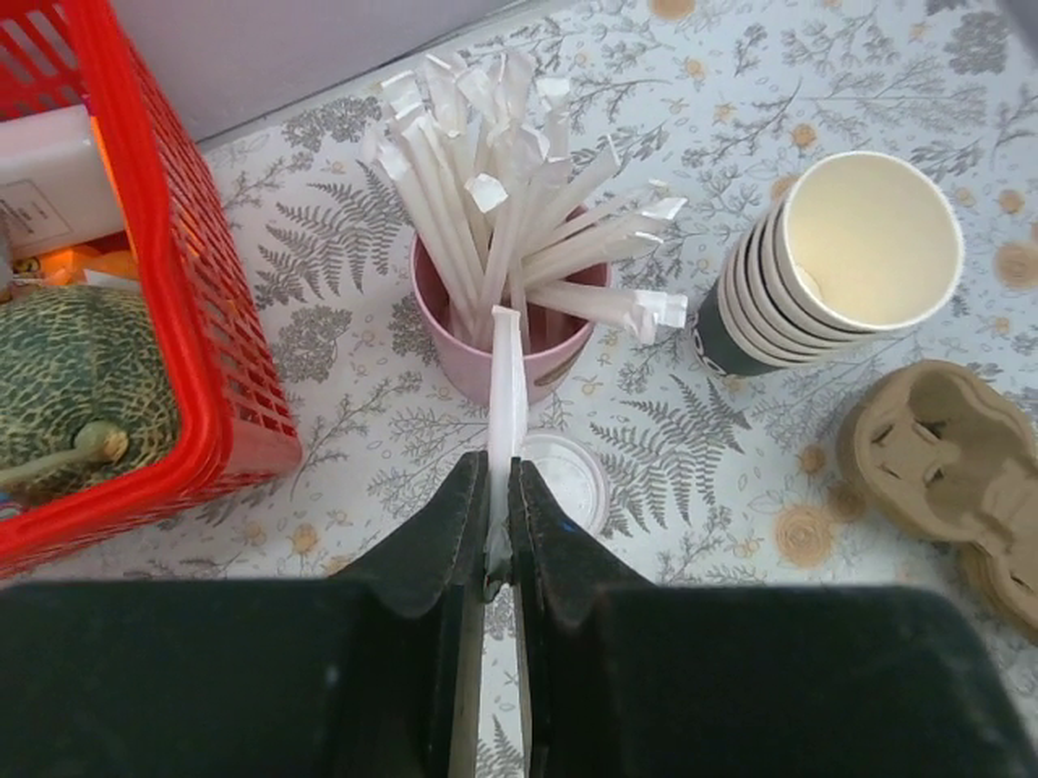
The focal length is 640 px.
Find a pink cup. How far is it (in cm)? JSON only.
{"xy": [545, 355], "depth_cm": 32.2}
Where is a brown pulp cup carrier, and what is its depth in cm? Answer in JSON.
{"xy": [935, 446], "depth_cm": 44.4}
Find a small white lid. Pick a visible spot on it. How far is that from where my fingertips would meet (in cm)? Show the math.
Where the fingertips would meet: at (500, 471), depth ≈ 14.9 cm
Small white lid: at (571, 470), depth ≈ 45.4 cm
Ahead = object depth - fingertip depth = 45.4 - 14.9 = 30.5 cm
Right of the fingertips ≈ 4.8 cm
Down from the fingertips ≈ 3.6 cm
Straight-line distance = sqrt(ahead^2 + right^2 + down^2) = sqrt(30.5^2 + 4.8^2 + 3.6^2) = 31.1 cm
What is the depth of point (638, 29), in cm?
53.1
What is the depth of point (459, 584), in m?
0.084
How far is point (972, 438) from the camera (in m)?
0.430
